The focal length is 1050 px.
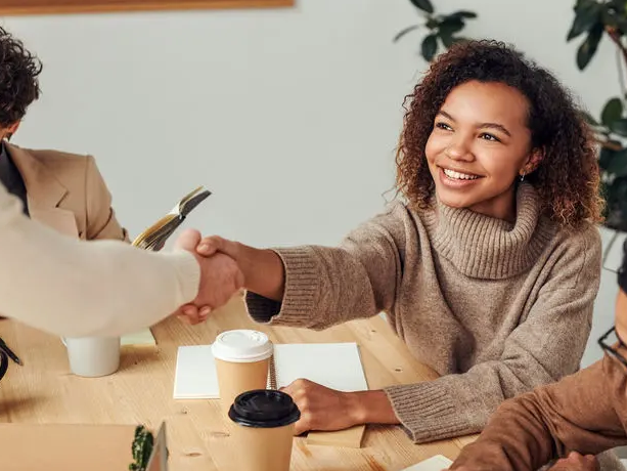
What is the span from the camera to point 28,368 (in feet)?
5.90

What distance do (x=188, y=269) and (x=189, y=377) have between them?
52cm

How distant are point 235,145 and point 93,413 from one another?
2399 mm

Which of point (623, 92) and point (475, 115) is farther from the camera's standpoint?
point (623, 92)

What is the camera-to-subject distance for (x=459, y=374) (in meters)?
1.72

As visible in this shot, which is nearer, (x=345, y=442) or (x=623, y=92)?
(x=345, y=442)

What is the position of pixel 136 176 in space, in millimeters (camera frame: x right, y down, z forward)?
(-655, -218, 3868)

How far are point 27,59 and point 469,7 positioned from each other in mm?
1974

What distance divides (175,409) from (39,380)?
0.27 metres

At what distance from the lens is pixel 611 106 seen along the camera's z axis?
3653mm

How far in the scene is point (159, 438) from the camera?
107cm

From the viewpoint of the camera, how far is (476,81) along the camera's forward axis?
75.7 inches

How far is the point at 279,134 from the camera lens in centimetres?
396

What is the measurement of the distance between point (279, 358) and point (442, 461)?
1.52 ft

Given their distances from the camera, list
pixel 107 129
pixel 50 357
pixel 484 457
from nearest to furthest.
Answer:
pixel 484 457 → pixel 50 357 → pixel 107 129

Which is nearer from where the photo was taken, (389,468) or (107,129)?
(389,468)

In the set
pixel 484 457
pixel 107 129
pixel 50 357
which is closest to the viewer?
pixel 484 457

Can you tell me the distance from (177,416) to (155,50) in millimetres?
2373

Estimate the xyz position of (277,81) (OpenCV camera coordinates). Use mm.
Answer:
(-133, -570, 3907)

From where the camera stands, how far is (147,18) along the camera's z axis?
12.2ft

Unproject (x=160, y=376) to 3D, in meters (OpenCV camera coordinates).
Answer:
(-0.26, 0.24, 1.77)

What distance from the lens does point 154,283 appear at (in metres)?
1.16

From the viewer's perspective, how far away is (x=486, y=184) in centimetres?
188
